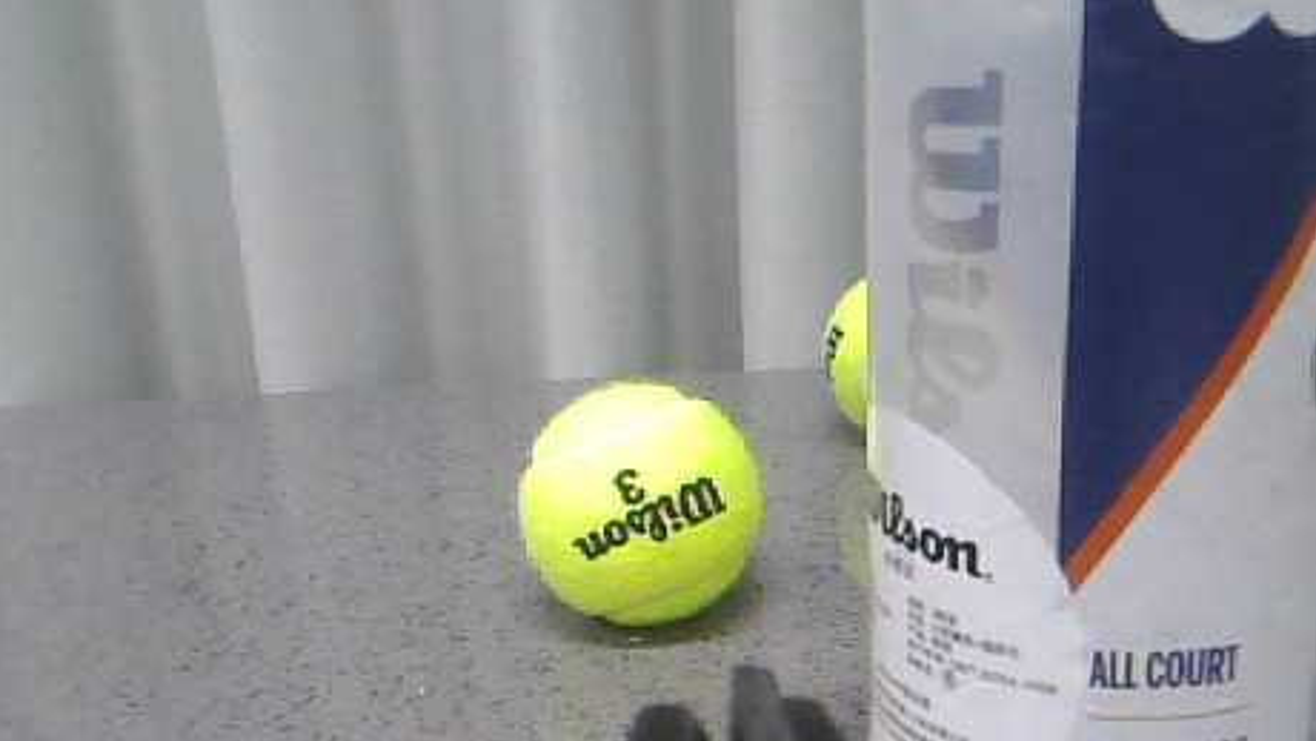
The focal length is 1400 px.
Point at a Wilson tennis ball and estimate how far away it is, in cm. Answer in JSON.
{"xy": [845, 339], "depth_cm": 53.1}
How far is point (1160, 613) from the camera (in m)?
0.206
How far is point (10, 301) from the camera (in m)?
0.641
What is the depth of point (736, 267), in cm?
66.0
